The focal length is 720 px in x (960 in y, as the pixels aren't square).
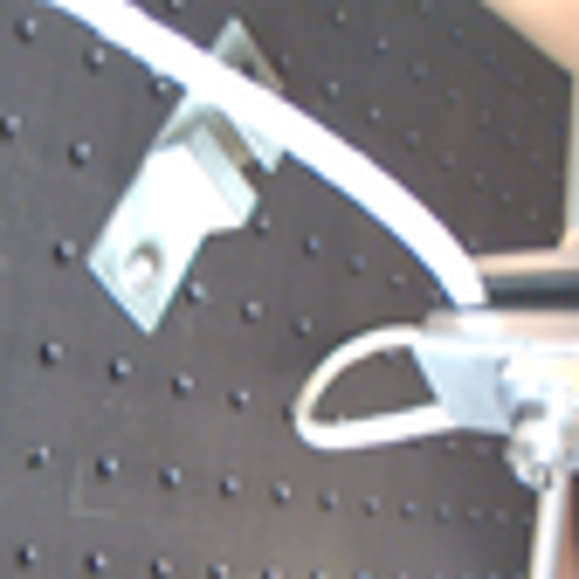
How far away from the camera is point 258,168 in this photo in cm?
27.2

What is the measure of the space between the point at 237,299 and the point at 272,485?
5.7cm

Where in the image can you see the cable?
(313, 148)

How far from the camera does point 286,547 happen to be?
280 mm

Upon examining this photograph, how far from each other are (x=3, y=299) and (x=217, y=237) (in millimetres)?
81

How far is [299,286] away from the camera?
0.934 feet

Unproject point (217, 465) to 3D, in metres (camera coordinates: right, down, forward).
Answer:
(-0.027, 0.048, 0.261)

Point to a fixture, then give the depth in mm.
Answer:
(175,189), 244 mm

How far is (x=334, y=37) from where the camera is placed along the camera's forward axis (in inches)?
11.63

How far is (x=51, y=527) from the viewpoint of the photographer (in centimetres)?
22.2

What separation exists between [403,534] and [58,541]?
16.3cm

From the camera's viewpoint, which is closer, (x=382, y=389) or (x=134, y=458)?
(x=134, y=458)

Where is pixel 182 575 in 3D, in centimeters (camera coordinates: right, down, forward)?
(-3.9, 7.7, 25.1)

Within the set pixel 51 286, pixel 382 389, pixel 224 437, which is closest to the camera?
pixel 51 286

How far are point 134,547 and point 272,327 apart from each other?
82mm

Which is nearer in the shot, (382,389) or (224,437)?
(224,437)

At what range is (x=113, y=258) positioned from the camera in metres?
0.235

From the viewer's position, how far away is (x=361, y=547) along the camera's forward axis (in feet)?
1.001

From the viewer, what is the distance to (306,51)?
286 mm
